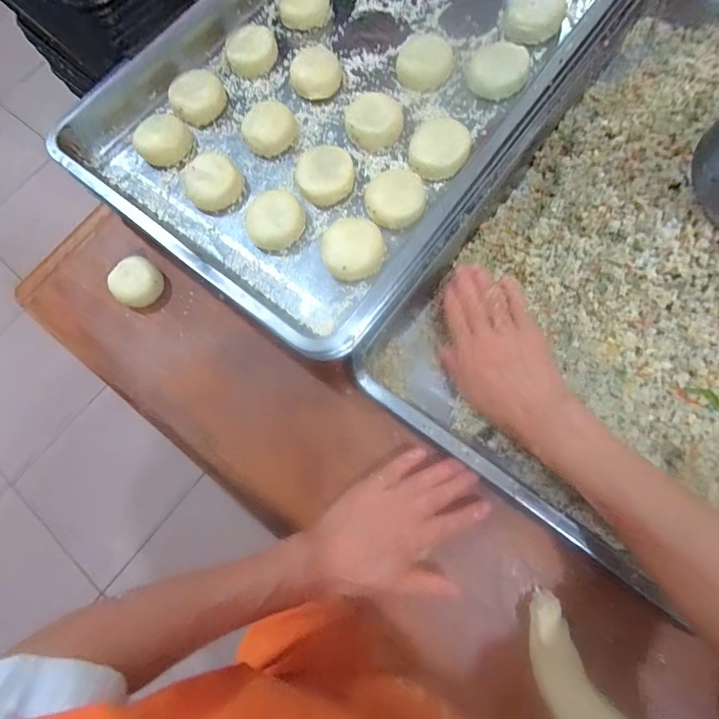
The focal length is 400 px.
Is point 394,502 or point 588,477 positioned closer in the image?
point 588,477

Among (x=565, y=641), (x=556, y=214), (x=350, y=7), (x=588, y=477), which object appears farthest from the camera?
(x=350, y=7)

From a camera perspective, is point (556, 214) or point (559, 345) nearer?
point (559, 345)

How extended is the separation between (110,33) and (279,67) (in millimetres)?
177

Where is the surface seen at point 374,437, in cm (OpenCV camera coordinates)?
(1.5, 7.6, 38.9)

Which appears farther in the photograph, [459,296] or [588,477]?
[459,296]

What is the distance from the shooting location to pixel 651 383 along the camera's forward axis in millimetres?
305

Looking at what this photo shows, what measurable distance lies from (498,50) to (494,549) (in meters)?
0.50

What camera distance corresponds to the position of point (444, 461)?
1.131ft

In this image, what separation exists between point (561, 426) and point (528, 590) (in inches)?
5.93

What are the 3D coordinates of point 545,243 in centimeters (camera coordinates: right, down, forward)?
(18.6, -11.6, 39.7)

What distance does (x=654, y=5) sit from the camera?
0.49 meters

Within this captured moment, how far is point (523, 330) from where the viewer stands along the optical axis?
0.33 metres

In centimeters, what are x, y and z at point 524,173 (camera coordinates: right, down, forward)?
(18.3, -20.7, 44.1)

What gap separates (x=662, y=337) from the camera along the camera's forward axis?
12.22 inches

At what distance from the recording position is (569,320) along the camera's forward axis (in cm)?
34.4

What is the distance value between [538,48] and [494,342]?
0.34 meters

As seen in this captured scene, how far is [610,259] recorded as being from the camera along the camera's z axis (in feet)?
1.09

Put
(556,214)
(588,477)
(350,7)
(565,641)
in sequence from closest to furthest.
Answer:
(588,477) < (565,641) < (556,214) < (350,7)

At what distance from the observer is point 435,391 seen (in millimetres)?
386

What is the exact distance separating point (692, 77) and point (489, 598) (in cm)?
59.5

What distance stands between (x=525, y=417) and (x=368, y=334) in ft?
0.50

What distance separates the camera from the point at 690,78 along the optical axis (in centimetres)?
44.9
